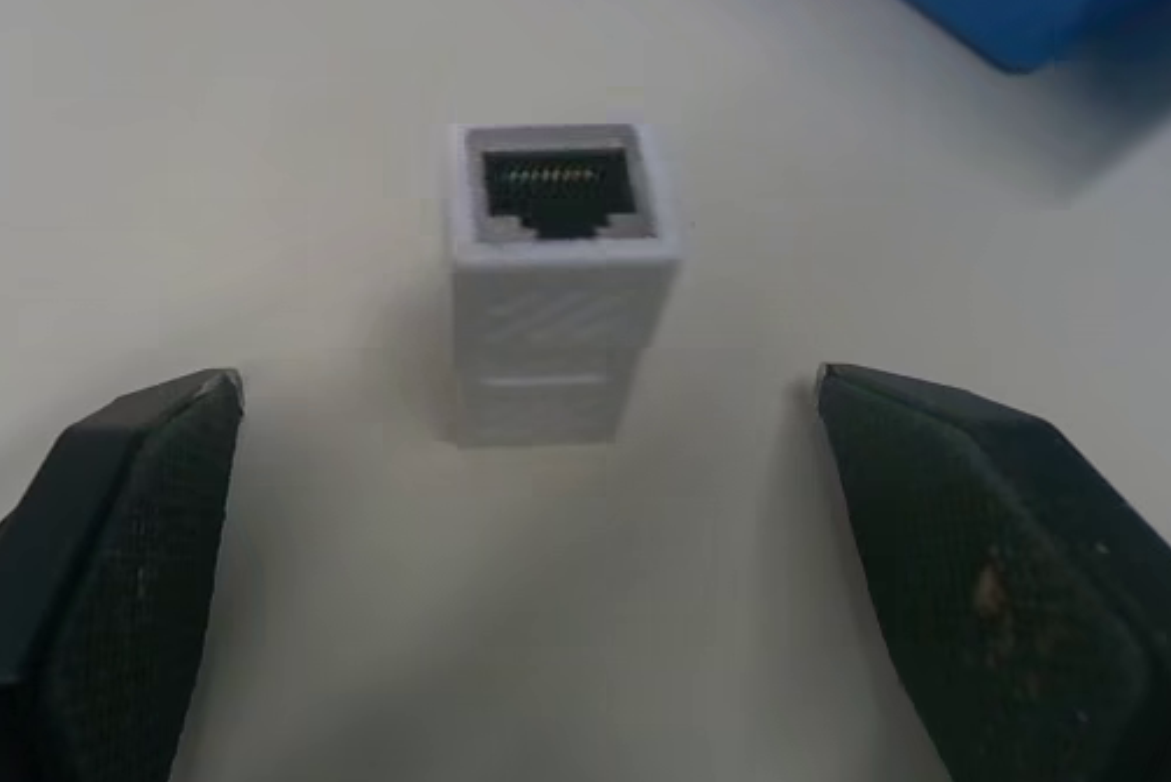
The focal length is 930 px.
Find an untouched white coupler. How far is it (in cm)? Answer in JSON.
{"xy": [561, 278], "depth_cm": 8.2}
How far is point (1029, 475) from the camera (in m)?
0.068
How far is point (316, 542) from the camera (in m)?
0.097
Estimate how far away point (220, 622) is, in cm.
9.2
